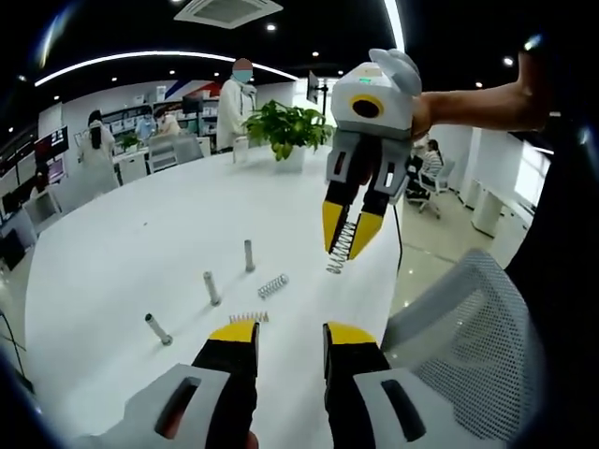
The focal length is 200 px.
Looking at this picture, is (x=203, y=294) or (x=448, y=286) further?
(x=203, y=294)

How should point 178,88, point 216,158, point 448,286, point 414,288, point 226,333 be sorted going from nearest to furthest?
point 226,333 < point 448,286 < point 216,158 < point 414,288 < point 178,88

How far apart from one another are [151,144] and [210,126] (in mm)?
3075

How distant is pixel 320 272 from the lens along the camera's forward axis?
0.336 meters

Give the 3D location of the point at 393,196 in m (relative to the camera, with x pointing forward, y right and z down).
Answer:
(0.161, 0.090, -0.033)

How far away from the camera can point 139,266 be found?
0.300m

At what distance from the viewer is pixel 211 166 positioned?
93.1 cm

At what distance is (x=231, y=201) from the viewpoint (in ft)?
1.850

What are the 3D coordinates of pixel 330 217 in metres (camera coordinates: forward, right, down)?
(0.183, 0.034, -0.015)

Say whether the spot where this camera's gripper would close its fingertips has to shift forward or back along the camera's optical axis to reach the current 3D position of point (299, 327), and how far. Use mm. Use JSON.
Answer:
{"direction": "forward", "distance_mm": 126}

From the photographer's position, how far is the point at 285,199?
1.951ft

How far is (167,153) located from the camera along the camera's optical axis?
2244 millimetres

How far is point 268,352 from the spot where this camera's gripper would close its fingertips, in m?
0.130

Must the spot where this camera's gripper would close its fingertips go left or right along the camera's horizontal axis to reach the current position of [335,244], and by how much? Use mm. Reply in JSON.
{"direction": "right", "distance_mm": 36}

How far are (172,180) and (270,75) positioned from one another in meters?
5.974

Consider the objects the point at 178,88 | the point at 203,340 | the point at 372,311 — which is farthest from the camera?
the point at 178,88

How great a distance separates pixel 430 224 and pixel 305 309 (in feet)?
9.396

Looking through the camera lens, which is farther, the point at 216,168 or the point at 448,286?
the point at 216,168

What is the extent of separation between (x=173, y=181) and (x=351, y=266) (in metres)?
0.800

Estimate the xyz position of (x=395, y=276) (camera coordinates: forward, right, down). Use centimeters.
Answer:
(33.2, 19.0, 8.1)

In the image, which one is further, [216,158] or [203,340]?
[216,158]

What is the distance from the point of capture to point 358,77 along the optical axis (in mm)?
114

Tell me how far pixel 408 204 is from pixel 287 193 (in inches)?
118.62

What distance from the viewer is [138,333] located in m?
0.188

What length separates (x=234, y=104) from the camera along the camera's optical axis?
47.52 inches

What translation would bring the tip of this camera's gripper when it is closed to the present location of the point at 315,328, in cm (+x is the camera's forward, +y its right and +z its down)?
(12.6, 2.5, 6.8)

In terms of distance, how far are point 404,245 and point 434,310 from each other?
6.438ft
